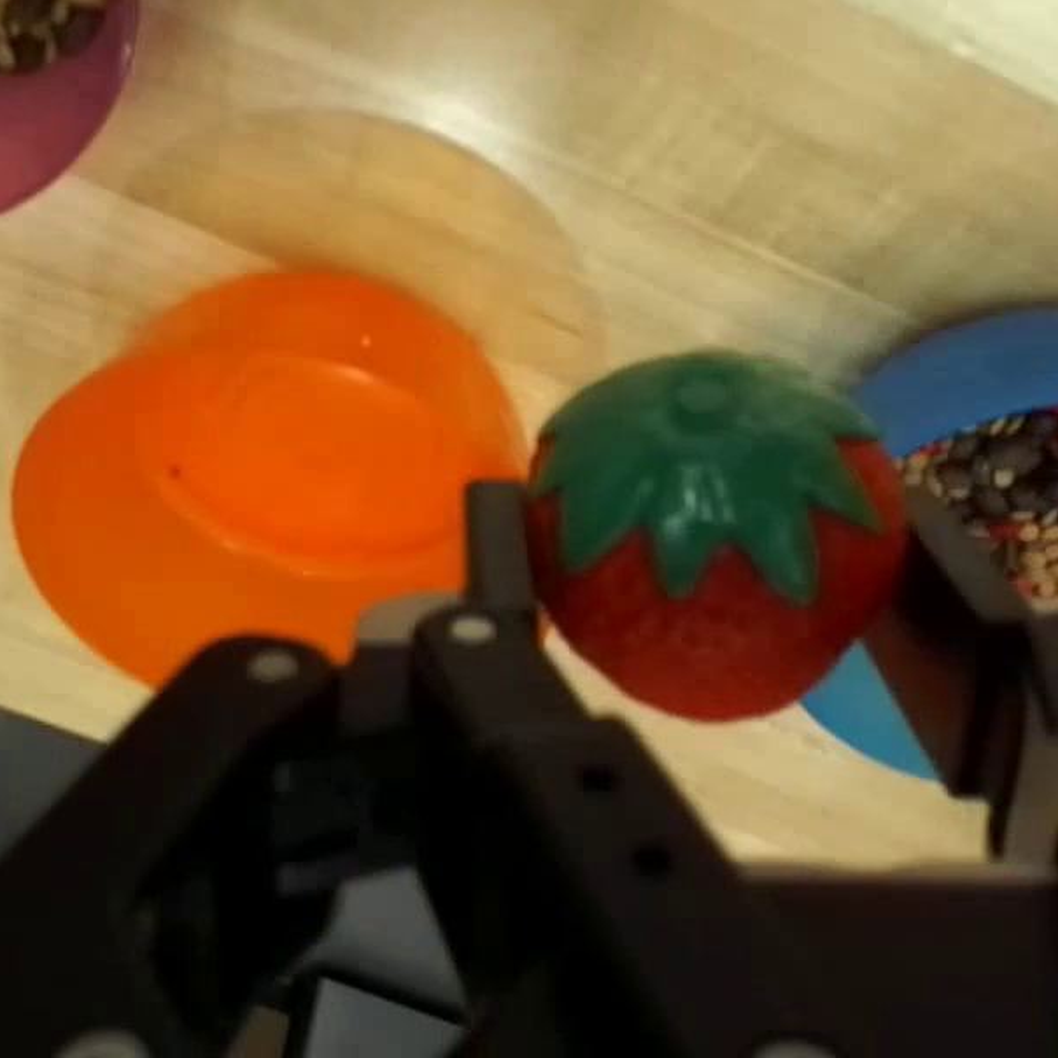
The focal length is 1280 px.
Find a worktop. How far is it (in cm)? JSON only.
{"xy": [841, 77], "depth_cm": 24.6}
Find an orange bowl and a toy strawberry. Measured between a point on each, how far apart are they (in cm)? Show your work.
Orange bowl: at (281, 454), depth ≈ 32.1 cm
Toy strawberry: at (715, 638), depth ≈ 13.8 cm
Gap across the image ≈ 7.6 cm
Depth gap = 32.1 - 13.8 = 18.3 cm
Total distance = √(gap across the image² + depth gap²) = √(7.6² + 18.3²) = 19.8 cm
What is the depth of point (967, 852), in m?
0.406
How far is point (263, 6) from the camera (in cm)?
25.1
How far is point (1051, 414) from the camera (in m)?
0.277
